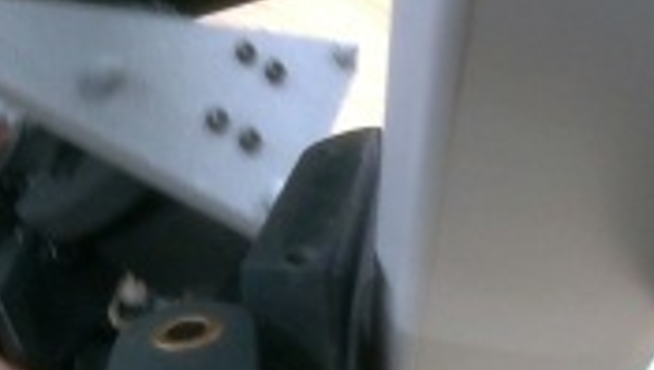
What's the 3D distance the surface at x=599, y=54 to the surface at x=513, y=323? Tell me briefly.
The Euclidean distance from the surface at x=599, y=54 to the surface at x=513, y=323 measures 3.2 centimetres.
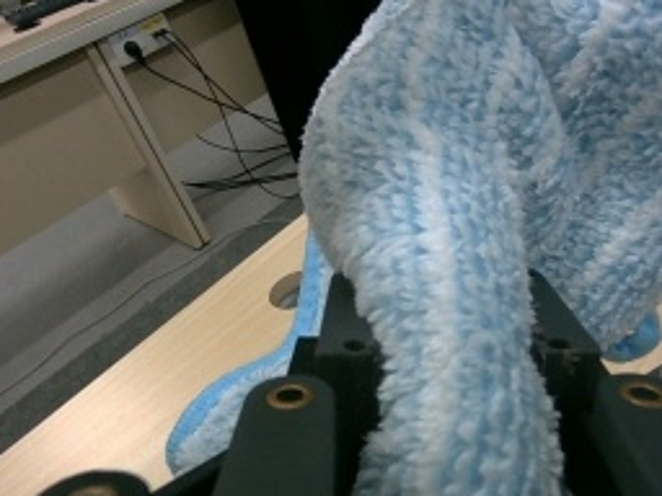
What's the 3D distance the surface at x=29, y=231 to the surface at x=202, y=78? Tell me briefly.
The Euclidean distance from the surface at x=29, y=231 to the surface at x=202, y=78 measures 63.5 centimetres.
